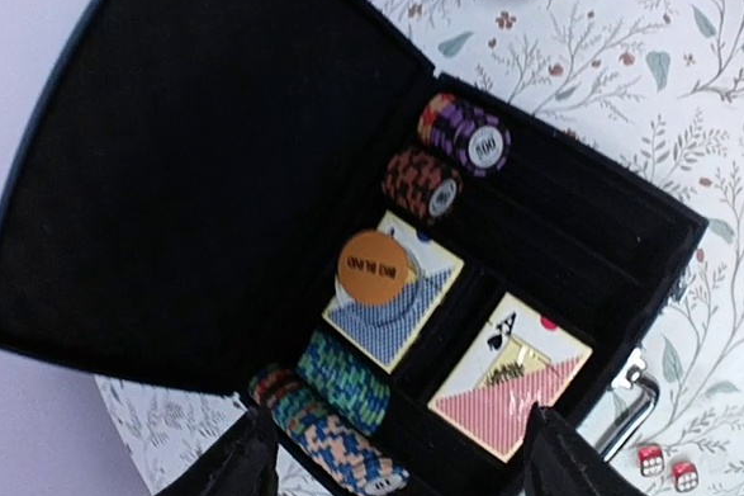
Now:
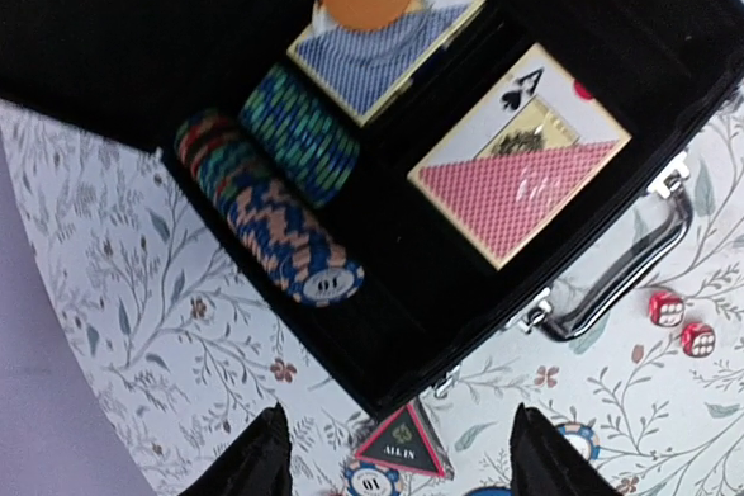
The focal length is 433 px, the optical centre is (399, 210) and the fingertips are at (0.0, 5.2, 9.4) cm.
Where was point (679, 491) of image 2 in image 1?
out of view
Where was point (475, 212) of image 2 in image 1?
[481, 426]
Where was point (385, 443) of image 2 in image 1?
out of view
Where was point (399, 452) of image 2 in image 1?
out of view
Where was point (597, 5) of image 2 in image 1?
[553, 242]
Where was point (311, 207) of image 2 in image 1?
[361, 433]
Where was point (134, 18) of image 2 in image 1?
[199, 309]
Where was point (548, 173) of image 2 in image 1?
[530, 390]
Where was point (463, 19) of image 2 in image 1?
[450, 282]
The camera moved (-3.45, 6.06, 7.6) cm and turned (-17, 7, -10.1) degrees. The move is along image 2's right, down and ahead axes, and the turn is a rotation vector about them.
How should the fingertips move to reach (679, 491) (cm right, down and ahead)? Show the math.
Match in image 1: out of view, so can't triangulate
Depth ≈ 20.2 cm
Right of the camera ≈ 18.6 cm
Down from the camera ≈ 18.6 cm
Offset = (right, down, depth) - fingertips = (18.6, 18.6, 20.2) - (0.0, 5.2, 9.4) = (18.6, 13.4, 10.8) cm
If I closed now, would that point be between the fingertips? no
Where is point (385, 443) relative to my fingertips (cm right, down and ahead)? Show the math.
Match in image 1: out of view, so can't triangulate
Depth ≈ 23.8 cm
Right of the camera ≈ -0.8 cm
Down from the camera ≈ 14.2 cm
Offset = (right, down, depth) - fingertips = (-0.8, 14.2, 23.8) - (0.0, 5.2, 9.4) = (-0.8, 9.0, 14.4) cm
If I closed now, would that point be between the fingertips? no
